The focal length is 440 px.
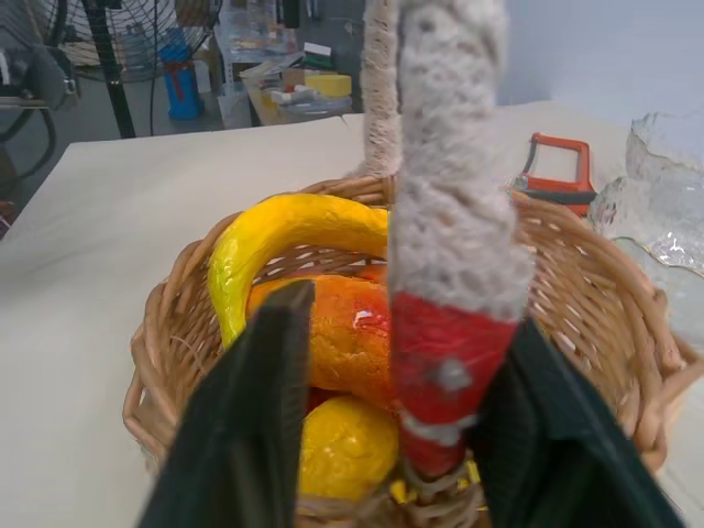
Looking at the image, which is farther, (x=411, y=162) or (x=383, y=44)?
(x=383, y=44)

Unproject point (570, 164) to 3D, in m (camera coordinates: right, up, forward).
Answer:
(0.276, 0.121, 0.530)

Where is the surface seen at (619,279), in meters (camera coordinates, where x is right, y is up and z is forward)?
(0.125, -0.008, 0.196)

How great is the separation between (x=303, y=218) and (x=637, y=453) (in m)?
0.171

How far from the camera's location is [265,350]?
0.068m

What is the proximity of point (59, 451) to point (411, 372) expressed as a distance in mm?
243

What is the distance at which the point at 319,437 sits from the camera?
156 millimetres

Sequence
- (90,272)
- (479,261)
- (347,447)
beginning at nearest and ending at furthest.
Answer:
1. (479,261)
2. (347,447)
3. (90,272)

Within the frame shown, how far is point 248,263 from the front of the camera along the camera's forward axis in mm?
187

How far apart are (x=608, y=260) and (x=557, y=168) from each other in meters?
0.365

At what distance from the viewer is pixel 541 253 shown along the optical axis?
0.237m

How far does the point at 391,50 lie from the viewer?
203 millimetres

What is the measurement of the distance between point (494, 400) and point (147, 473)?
21.0cm

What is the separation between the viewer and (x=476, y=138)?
58 mm

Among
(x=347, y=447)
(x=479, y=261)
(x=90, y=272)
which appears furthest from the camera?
(x=90, y=272)

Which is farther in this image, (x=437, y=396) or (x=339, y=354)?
(x=339, y=354)

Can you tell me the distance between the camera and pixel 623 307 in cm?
19.4

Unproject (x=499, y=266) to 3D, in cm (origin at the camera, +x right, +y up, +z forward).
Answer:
(2.1, -0.1, 5.8)

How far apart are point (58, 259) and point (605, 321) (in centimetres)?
40.8

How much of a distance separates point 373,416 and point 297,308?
0.099 meters

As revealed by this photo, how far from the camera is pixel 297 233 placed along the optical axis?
0.691 ft

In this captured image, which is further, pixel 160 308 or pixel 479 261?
pixel 160 308

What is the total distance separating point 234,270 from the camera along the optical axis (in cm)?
18.2
